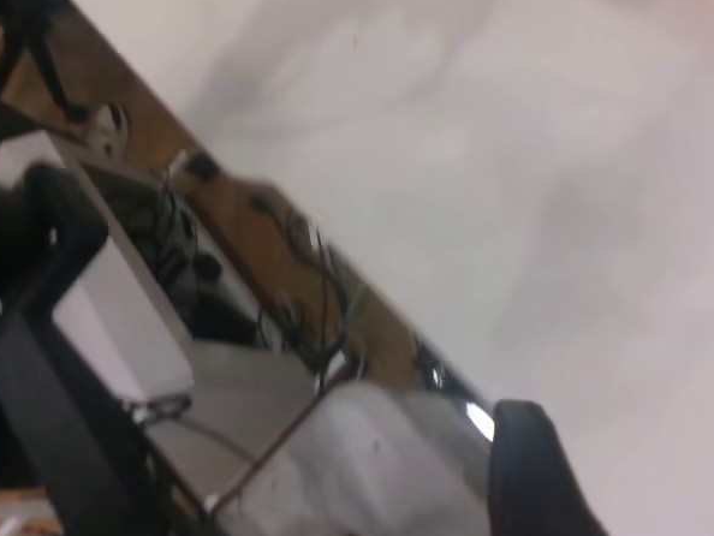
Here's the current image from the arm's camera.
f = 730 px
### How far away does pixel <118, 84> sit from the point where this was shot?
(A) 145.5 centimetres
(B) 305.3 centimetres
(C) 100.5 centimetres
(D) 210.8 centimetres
(D)

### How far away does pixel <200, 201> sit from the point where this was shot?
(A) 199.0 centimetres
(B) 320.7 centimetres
(A)

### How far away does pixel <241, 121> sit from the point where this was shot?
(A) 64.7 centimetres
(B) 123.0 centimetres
(A)

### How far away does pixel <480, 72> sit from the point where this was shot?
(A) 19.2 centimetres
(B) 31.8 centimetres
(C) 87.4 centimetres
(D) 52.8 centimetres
(D)

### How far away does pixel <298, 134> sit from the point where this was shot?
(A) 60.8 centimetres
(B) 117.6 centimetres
(A)

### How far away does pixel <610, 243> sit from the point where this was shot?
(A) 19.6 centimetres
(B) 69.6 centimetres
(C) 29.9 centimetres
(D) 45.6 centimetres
(D)

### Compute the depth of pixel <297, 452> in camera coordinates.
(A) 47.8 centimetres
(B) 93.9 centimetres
(B)

